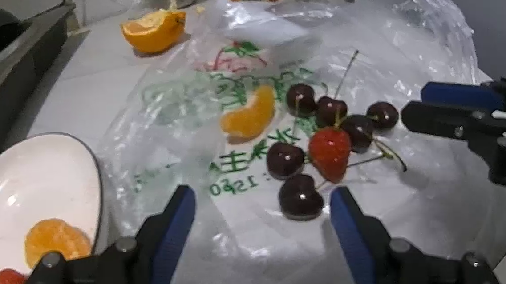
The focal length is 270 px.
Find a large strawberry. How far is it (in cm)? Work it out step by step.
Pixel: (329, 146)
Opposite edges: (323, 175), (335, 127)
Size in the image = √((335 - 323)² + (175 - 127)²) = 49 px
Real size ≈ 3.5 cm
Depth = focal length · real size / size in the image = 270 · 3.5 / 49 = 19.3 cm
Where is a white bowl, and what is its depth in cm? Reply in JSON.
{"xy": [45, 176], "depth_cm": 18.2}
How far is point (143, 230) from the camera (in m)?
0.084
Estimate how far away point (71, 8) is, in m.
0.383
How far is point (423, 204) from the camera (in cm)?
16.5
